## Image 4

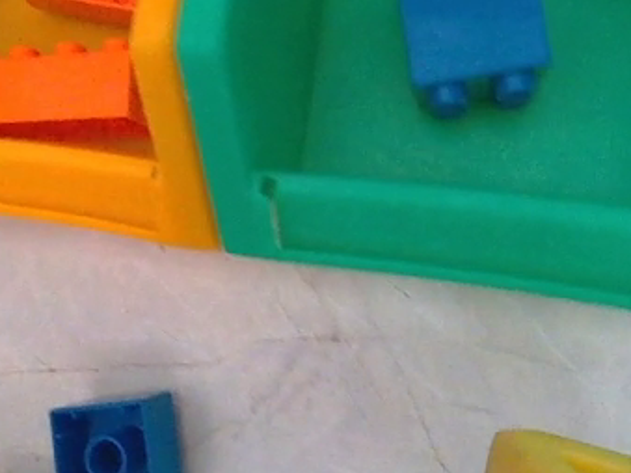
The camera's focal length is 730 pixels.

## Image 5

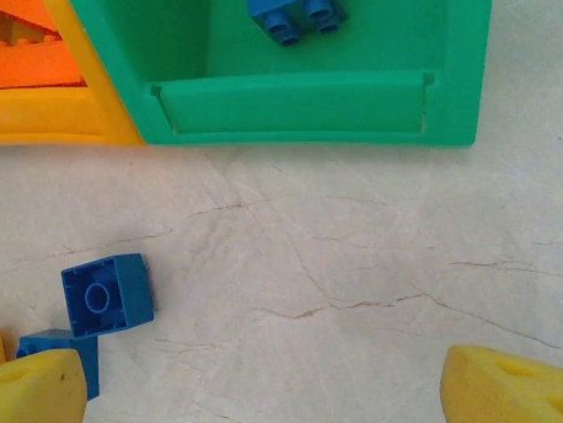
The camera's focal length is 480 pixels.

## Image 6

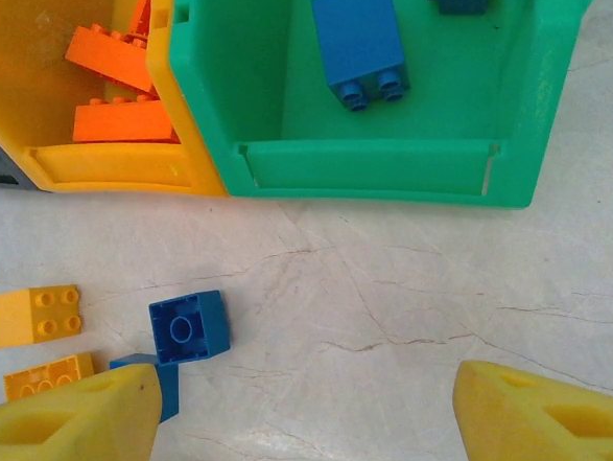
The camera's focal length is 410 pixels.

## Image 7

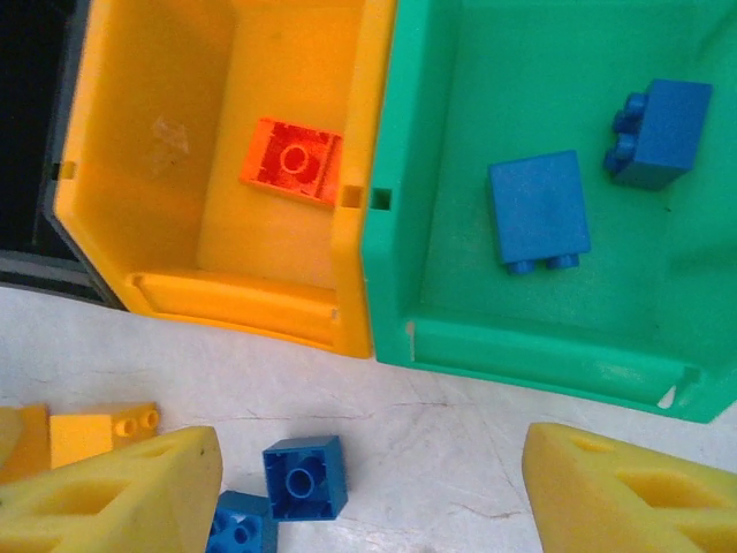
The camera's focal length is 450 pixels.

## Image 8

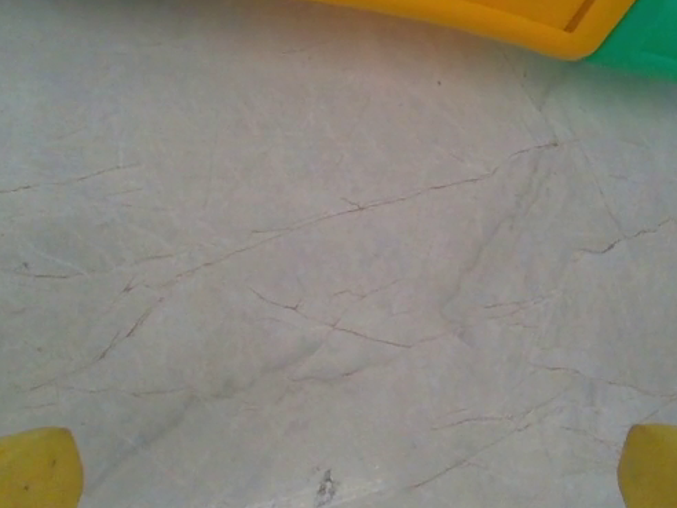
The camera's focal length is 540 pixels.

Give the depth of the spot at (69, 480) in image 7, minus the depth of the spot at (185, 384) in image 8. -8.5 cm
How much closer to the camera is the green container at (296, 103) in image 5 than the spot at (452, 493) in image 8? 3.8 cm
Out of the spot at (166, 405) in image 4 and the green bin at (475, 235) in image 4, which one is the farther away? The spot at (166, 405) in image 4
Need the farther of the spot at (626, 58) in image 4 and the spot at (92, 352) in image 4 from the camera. The spot at (92, 352) in image 4
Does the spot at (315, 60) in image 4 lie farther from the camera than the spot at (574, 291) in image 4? Yes
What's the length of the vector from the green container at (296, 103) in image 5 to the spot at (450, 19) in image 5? 5.4 cm
